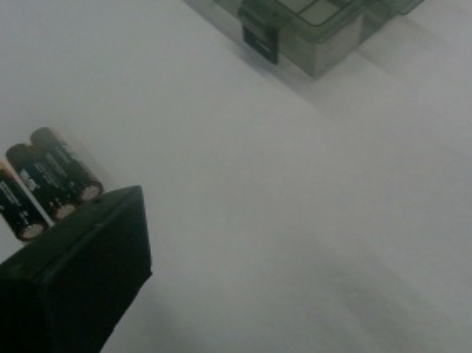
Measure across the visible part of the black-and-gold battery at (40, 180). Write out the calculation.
True span ≈ 1.4 cm
Edge pixels: (28, 190), (52, 171)
Span in pixels = √((52 - 28)² + (190 - 171)²) = 31 px
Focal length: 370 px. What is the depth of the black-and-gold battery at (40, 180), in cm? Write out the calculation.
Depth = focal length · true span / span in pixels = 370 · 1.4 / 31 = 16.7 cm
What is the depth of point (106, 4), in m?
0.248
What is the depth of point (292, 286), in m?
0.167
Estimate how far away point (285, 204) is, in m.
0.183
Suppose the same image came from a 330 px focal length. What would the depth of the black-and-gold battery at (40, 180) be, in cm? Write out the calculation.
Depth = focal length · true span / span in pixels = 330 · 1.4 / 31 = 14.9 cm
